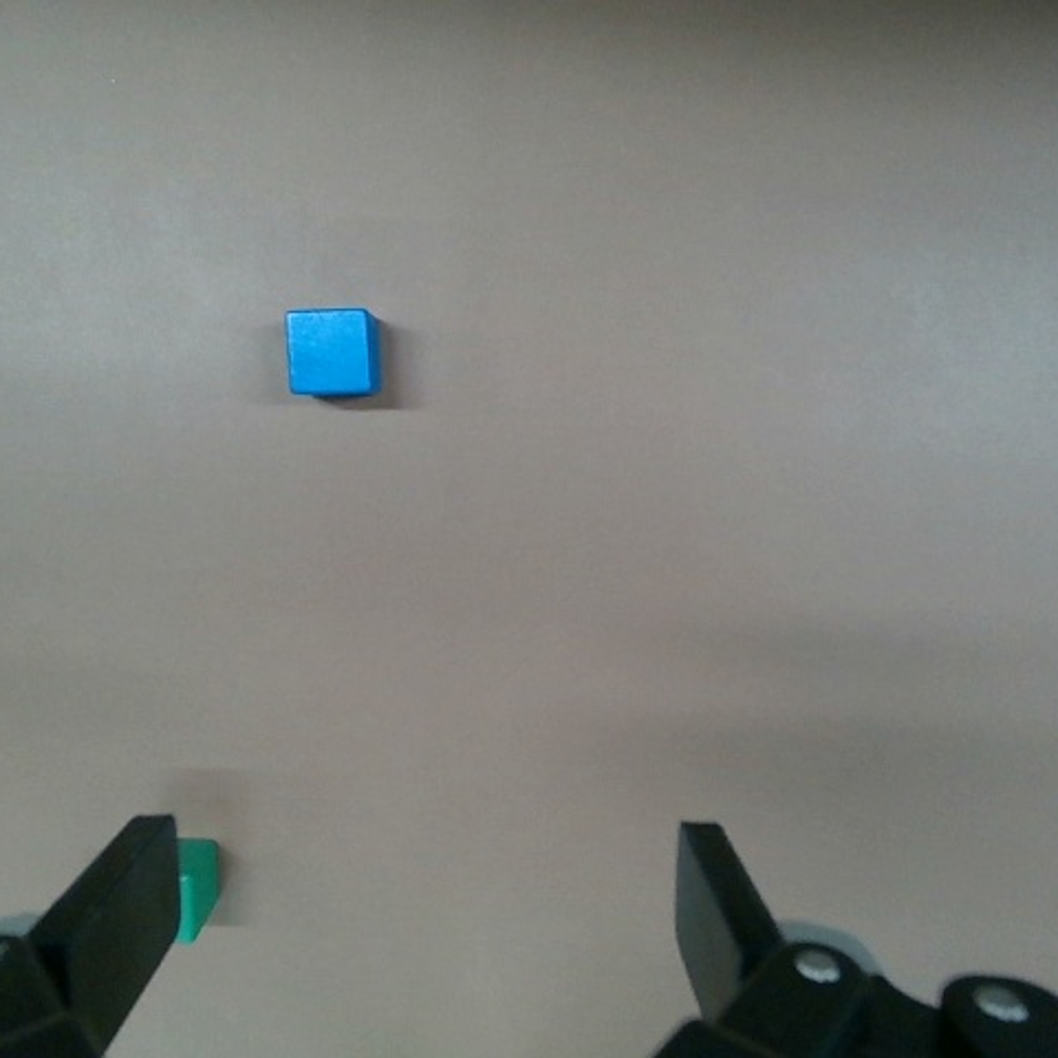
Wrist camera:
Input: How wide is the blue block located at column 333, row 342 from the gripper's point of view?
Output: 2.1 in
